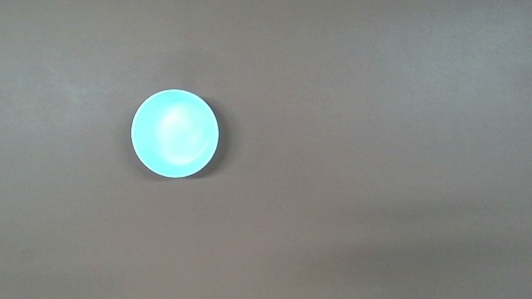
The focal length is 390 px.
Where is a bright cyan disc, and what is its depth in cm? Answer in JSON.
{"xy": [175, 132], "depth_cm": 56.6}
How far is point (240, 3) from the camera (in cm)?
54.4
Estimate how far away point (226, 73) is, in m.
0.56
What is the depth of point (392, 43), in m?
0.54
